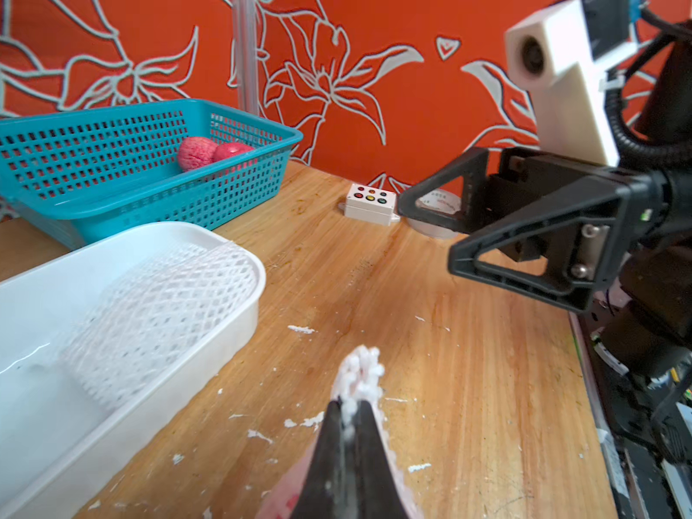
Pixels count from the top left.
Input: Estimate depth: the spot at pixel (590, 426).
Output: 270 mm
Input: In this picture, how far from the camera is the spot at pixel (603, 335)?
Output: 333 mm
Input: Which one is farther, camera-wise: the spot at pixel (480, 415) or the spot at pixel (434, 245)?
Output: the spot at pixel (434, 245)
Input: distance the spot at pixel (590, 426) and the spot at pixel (480, 415)
Output: 106 mm
